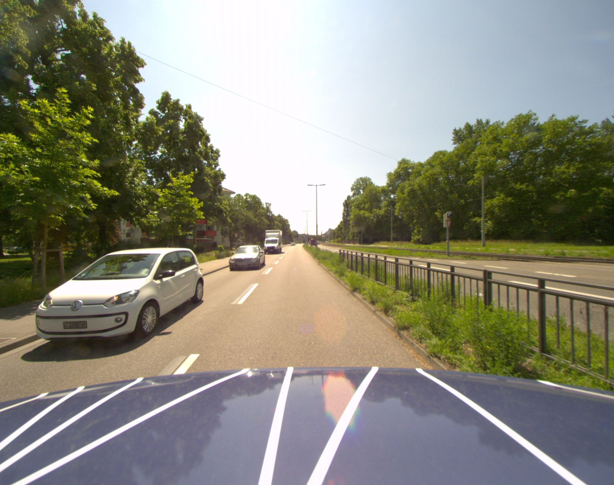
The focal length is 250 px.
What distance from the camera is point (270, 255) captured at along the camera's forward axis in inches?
1208

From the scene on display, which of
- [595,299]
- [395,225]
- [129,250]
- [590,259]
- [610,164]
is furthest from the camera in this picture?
[395,225]

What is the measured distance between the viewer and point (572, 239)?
148ft

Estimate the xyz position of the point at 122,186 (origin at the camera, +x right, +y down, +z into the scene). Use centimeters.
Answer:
(-1110, -334, 1423)

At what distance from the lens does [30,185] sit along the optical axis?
6839 mm

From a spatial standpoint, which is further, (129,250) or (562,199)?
(562,199)

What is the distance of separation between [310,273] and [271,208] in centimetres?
6399

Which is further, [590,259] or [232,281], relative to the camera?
[590,259]

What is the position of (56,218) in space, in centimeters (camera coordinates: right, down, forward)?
(-842, -79, 778)

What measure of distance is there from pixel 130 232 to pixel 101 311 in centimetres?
7030

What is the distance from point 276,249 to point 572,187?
175ft

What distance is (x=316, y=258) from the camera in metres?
21.1

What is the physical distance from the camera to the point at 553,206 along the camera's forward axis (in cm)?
4138

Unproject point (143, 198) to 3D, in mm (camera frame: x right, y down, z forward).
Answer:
(-10558, -2781, 15315)

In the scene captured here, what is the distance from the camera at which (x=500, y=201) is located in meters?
42.9

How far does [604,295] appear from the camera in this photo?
765 cm

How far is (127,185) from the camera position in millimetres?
14086

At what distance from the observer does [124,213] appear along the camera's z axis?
14.5 metres

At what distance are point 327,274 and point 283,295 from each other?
15.2 ft

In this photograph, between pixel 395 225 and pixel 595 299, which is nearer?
pixel 595 299

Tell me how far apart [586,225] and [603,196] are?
29.0 feet

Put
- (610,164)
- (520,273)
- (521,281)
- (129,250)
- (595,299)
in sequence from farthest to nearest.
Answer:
(610,164), (129,250), (520,273), (521,281), (595,299)

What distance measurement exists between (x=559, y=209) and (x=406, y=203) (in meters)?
24.1
